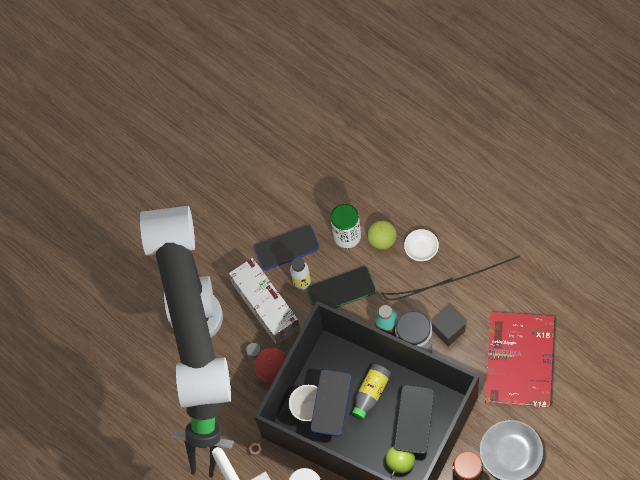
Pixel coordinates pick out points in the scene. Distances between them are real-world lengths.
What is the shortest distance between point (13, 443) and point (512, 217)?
4.199 feet

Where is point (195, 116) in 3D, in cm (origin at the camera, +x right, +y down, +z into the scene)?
(-30.7, -30.5, 418.1)

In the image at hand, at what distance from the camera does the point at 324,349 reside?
3926mm

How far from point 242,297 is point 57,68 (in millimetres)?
791

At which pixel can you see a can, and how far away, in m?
[345,225], 3.910 m

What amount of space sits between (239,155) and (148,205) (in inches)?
9.96

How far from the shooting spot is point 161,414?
389.7cm

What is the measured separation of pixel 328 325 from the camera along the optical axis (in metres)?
3.894

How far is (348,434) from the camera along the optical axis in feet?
12.615

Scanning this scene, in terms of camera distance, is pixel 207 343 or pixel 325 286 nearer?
pixel 207 343

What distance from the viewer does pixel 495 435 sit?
3.813 m

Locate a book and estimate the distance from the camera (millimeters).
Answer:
[519, 359], 3870 millimeters

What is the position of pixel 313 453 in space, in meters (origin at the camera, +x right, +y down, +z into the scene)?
(-0.014, 0.472, 3.741)

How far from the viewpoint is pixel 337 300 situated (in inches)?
156.05

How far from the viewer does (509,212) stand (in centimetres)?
402.6

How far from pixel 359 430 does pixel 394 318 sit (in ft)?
0.878

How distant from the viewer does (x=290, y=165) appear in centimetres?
411.3

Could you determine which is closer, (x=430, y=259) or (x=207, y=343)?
(x=207, y=343)
